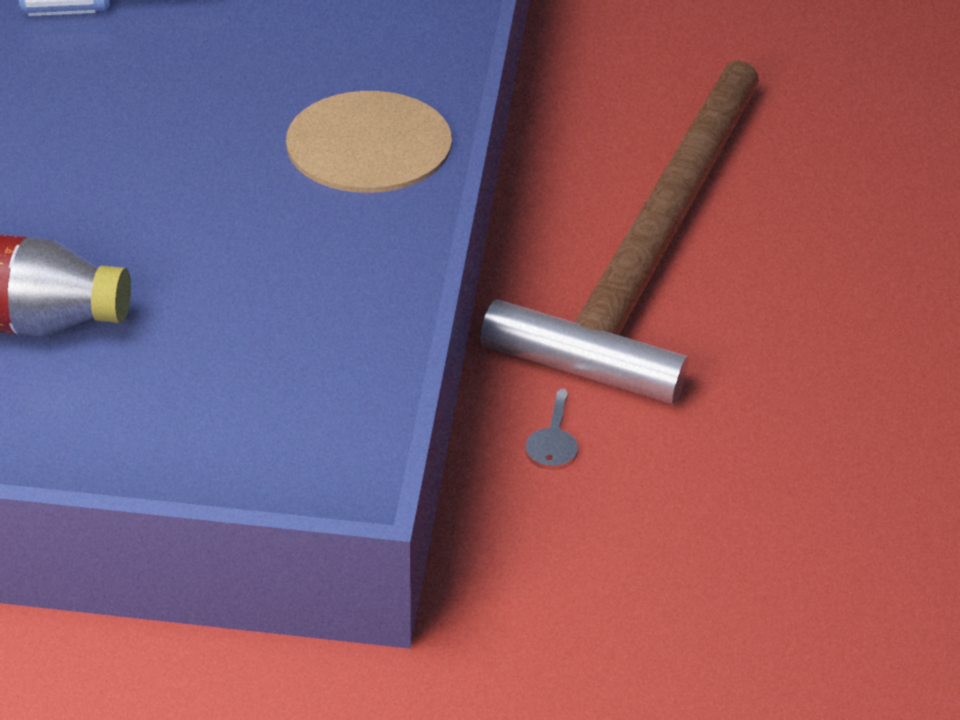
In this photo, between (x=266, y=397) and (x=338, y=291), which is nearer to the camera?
(x=266, y=397)

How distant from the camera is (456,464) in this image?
2.887 feet

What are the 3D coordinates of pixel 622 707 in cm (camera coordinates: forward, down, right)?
(77.2, 15.7, 6.4)

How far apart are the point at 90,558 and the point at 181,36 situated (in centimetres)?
49.7

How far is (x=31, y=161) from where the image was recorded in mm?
1055

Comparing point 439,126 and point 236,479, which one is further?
point 439,126

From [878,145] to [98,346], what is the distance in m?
0.507

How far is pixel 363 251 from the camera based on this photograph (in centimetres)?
100.0

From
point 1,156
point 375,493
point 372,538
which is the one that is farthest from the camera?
point 1,156

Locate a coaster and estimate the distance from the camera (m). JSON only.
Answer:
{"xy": [368, 141], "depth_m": 1.073}

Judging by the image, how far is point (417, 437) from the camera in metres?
0.789

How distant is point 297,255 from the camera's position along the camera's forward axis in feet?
3.266

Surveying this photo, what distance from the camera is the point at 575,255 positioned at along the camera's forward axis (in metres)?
1.007

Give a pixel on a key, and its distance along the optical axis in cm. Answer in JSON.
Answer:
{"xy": [552, 441], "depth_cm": 88.9}

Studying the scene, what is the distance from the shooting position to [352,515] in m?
0.849

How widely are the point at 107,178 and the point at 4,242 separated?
0.142 meters

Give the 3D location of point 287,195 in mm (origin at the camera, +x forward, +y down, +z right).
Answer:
(1037, -100, -117)

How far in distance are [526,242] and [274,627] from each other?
0.318 metres

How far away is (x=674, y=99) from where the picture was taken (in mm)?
1128
